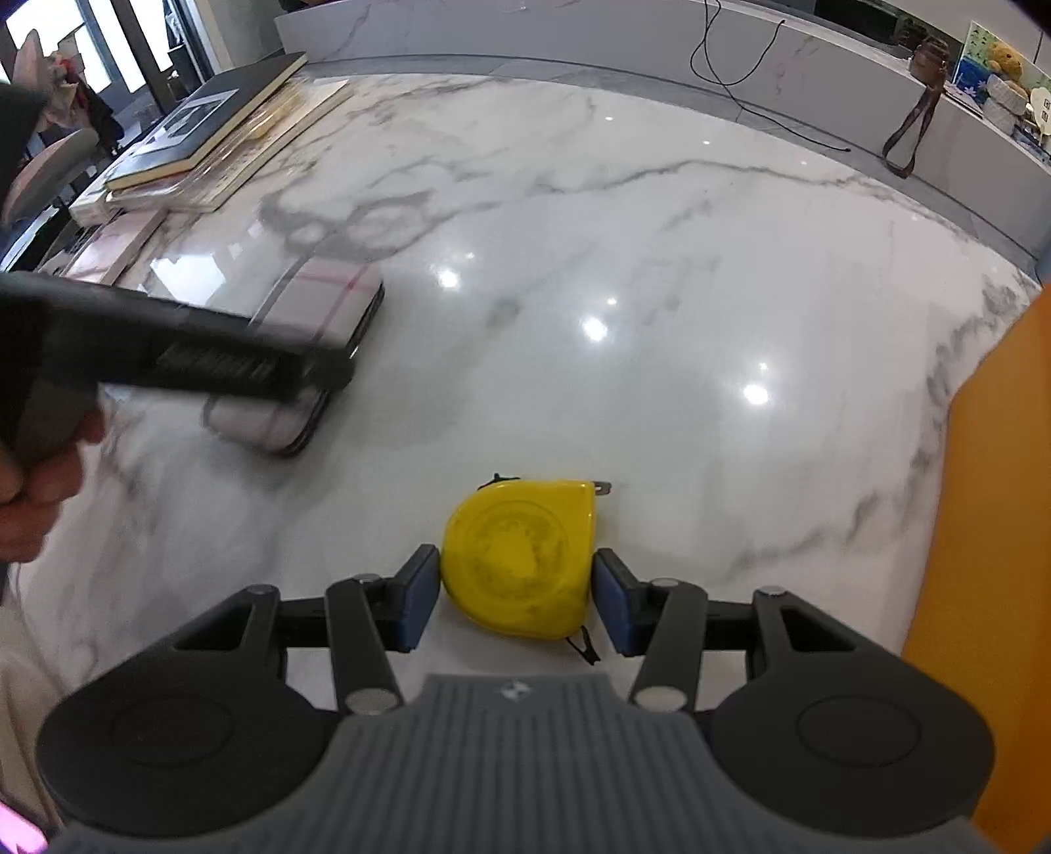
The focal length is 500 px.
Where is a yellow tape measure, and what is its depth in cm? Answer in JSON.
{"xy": [519, 552], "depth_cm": 13.4}
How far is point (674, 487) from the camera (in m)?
0.183
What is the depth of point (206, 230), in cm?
30.3
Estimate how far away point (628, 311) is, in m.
0.223
